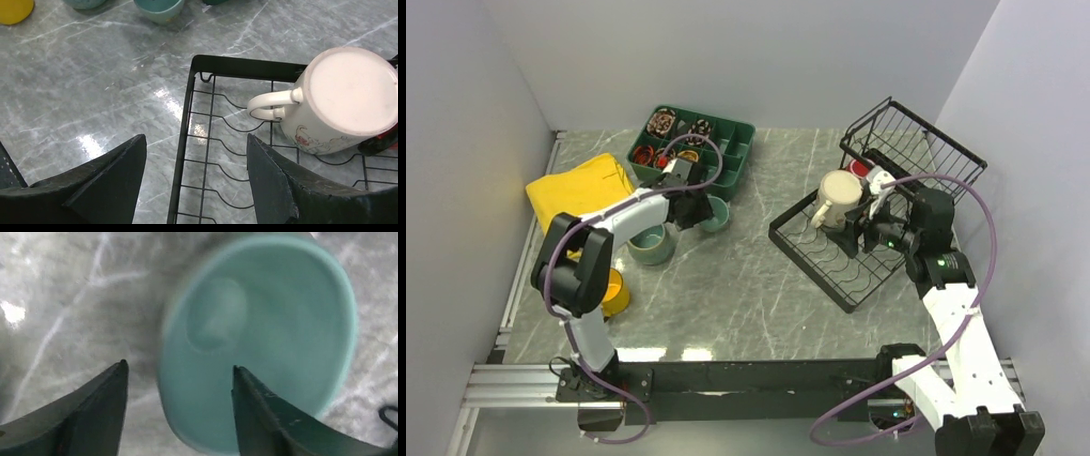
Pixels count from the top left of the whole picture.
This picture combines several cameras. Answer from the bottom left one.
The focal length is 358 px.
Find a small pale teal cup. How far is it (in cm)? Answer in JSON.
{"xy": [267, 330], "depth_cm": 18.5}
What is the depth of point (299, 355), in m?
0.172
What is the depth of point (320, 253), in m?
0.130
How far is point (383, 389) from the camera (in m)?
0.253
